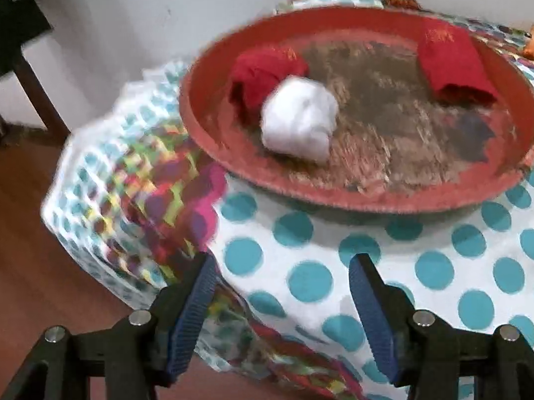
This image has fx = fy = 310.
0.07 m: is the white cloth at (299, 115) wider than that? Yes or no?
No.
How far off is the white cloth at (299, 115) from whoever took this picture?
0.183 m.
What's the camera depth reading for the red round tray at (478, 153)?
0.201 m.
